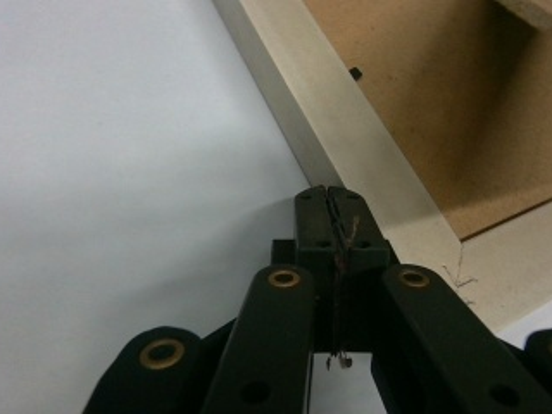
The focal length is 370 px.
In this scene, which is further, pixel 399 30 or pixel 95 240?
pixel 399 30

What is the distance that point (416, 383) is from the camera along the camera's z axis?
0.061 meters

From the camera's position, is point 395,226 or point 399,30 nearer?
point 395,226

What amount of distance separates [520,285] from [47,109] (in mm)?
183

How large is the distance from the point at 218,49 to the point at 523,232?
15.0cm

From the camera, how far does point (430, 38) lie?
19.3 centimetres

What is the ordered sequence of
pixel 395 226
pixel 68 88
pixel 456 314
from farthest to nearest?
pixel 68 88 → pixel 395 226 → pixel 456 314

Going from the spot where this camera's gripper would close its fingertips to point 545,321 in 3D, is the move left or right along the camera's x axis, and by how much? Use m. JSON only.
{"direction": "right", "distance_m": 0.082}

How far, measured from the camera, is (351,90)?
0.473 ft

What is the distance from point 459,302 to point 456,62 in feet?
0.558

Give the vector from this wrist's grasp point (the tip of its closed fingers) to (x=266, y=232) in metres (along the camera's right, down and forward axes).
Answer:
(-0.018, 0.003, 0.031)

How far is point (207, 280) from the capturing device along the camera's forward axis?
13.1 centimetres

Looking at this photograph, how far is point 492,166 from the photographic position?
6.69 inches

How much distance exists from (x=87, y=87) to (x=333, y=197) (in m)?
0.118

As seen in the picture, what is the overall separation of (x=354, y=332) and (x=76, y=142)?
0.125 m

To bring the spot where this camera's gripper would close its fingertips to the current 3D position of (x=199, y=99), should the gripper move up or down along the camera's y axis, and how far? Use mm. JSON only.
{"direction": "up", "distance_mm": 53}

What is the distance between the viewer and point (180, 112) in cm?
15.8

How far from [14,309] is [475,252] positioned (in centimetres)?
14.7

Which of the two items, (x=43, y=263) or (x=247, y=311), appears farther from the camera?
(x=43, y=263)

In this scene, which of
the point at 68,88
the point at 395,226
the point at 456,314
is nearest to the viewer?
the point at 456,314

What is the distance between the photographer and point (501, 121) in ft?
0.601

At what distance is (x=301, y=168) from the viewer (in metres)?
0.153

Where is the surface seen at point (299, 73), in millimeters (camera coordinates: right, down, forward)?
(9, -50, 140)

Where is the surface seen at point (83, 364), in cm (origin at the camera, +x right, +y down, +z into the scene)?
(-5.9, 4.9, 11.7)

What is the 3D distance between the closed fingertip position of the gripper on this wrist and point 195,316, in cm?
5.3

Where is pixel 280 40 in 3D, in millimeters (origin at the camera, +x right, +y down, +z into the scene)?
(2, -65, 146)

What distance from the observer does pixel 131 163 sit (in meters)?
0.145
